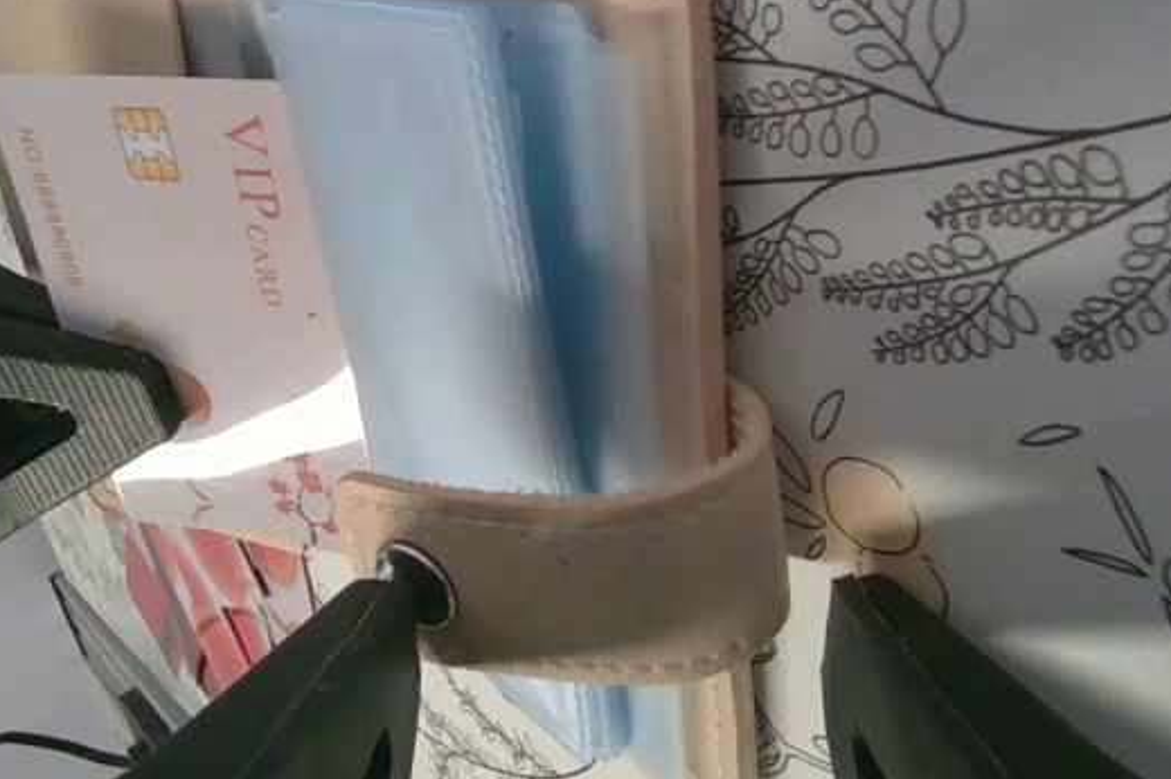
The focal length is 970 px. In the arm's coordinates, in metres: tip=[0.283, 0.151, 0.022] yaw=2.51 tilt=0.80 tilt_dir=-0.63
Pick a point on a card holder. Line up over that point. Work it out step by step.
Card holder: pixel (660, 557)
Spot straight below the gripper: (634, 629)
Error right in the picture ≈ 0.006 m
Error up in the picture ≈ 0.014 m
Picture right, in the arm's axes = (cos(yaw), sin(yaw)) = (cos(2.51), sin(2.51)) = (-0.807, 0.590)
Picture up, in the arm's axes = (-sin(yaw), cos(yaw)) = (-0.590, -0.807)
Move = error right * picture right + error up * picture up = 0.006 * (-0.807, 0.590) + 0.014 * (-0.590, -0.807) = (-0.013, -0.008) m
Target = tip + move = (0.283, 0.151) + (-0.013, -0.008) = (0.270, 0.143) m
Length of the move = sqrt((-0.013)^2 + (-0.008)^2) = 0.015 m
Already lined up (within 0.02 m)? 0.015 < 0.02, so yes
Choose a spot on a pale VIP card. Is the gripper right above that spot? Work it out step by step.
Pale VIP card: pixel (149, 163)
Spot straight below the gripper: (634, 629)
Error right in the picture ≈ -0.093 m
Error up in the picture ≈ 0.030 m
Picture right, in the arm's axes = (cos(yaw), sin(yaw)) = (cos(2.51), sin(2.51)) = (-0.807, 0.590)
Picture up, in the arm's axes = (-sin(yaw), cos(yaw)) = (-0.590, -0.807)
Move = error right * picture right + error up * picture up = -0.093 * (-0.807, 0.590) + 0.030 * (-0.590, -0.807) = (0.057, -0.079) m
Target = tip + move = (0.283, 0.151) + (0.057, -0.079) = (0.340, 0.072) m
Length of the move = sqrt(0.057^2 + (-0.079)^2) = 0.097 m
Lined up (within 0.02 m)? 0.097 >= 0.02, so no
